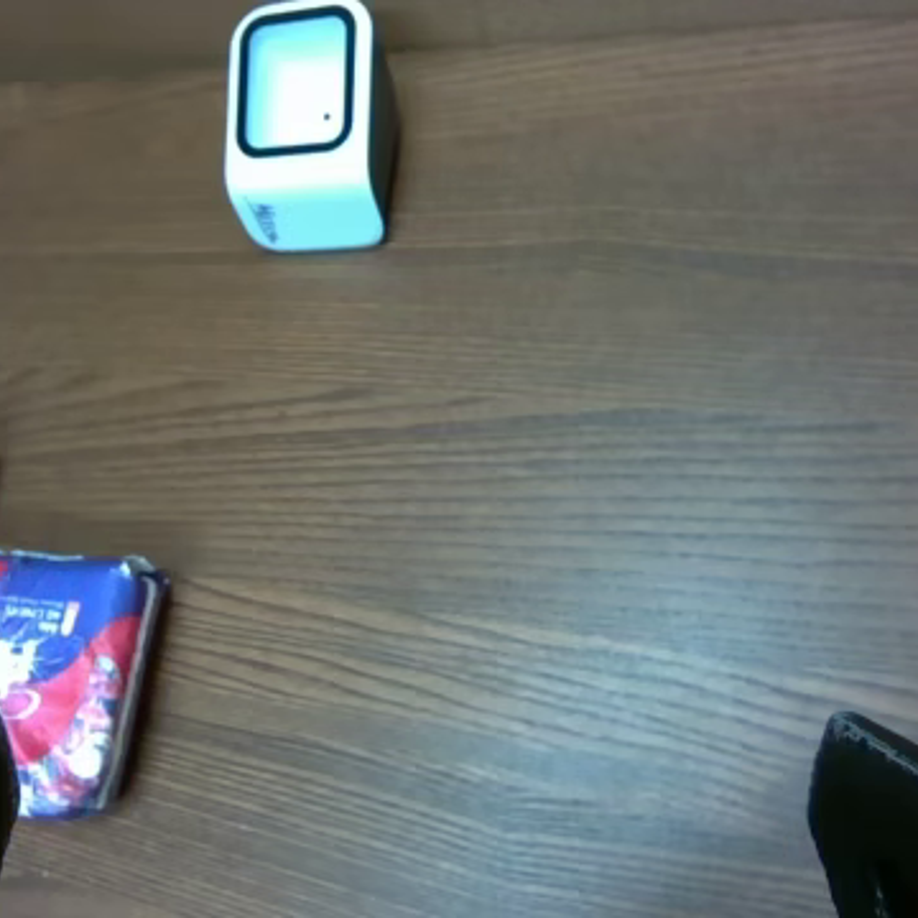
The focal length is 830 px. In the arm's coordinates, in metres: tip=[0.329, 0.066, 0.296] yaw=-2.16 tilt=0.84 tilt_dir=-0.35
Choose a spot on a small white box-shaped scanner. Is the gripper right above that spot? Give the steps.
Small white box-shaped scanner: pixel (309, 151)
Where the gripper would land: (579, 778)
Gap right in the picture ≈ -0.124 m
Gap up in the picture ≈ 0.327 m
Picture right, in the arm's axes = (cos(yaw), sin(yaw)) = (cos(-2.16), sin(-2.16)) = (-0.556, -0.831)
Picture up, in the arm's axes = (-sin(yaw), cos(yaw)) = (0.831, -0.556)
Move = gap right × picture right + gap up × picture up = -0.124 × (-0.556, -0.831) + 0.327 × (0.831, -0.556) = (0.341, -0.079) m
New position = tip + move = (0.329, 0.066) + (0.341, -0.079) = (0.670, -0.013) m
Distance to move = √(0.341² + (-0.079)²) = 0.350 m
Lined up (within 0.02 m)? 0.350 ≥ 0.02, so no
